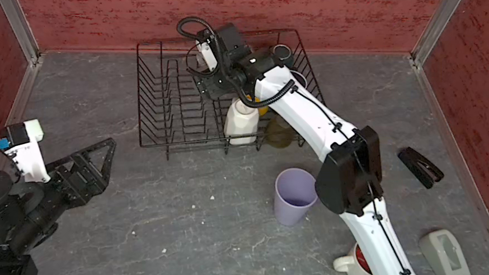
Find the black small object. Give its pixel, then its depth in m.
(428, 175), 0.966 m
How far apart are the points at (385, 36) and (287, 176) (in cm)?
64.2
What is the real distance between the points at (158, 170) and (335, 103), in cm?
54.0
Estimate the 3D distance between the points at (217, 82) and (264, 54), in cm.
18.3
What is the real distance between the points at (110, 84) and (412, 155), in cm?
82.4
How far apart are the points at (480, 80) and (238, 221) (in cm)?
70.2
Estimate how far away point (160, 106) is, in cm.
107.9
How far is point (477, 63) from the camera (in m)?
1.024
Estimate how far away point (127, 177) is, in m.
0.974
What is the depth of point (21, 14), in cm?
115.4
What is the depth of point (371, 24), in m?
1.199
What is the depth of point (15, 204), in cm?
47.7
